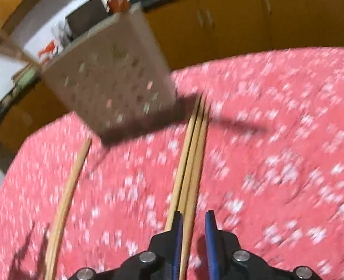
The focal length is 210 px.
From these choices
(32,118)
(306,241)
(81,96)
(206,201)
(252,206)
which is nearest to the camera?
(306,241)

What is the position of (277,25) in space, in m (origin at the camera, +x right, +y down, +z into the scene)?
(0.647, -0.773, 1.050)

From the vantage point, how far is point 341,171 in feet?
0.398

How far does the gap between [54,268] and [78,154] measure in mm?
182

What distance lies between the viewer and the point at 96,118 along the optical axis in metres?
0.255

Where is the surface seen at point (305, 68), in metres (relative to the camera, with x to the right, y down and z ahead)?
(0.186, -0.110, 0.235)

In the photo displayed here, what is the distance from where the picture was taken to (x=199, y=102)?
26.0cm

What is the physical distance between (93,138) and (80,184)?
9.2 cm

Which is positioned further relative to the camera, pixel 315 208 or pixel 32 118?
pixel 32 118

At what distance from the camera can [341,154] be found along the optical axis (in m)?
0.131

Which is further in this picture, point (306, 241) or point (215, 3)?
point (215, 3)

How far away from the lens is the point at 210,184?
169 mm

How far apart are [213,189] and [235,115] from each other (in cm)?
9.5

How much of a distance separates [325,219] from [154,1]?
1.338 meters

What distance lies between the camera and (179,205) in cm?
16.2

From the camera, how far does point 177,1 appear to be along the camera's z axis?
1.045 meters

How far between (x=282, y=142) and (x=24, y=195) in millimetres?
429

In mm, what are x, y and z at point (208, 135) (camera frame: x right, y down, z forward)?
(38, -5, 212)

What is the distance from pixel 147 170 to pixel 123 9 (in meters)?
0.164

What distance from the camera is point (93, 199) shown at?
217mm

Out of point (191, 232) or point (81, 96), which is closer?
point (191, 232)

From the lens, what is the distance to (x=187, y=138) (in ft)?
0.705

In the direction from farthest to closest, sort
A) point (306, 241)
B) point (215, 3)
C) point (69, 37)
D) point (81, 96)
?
point (69, 37) → point (215, 3) → point (81, 96) → point (306, 241)
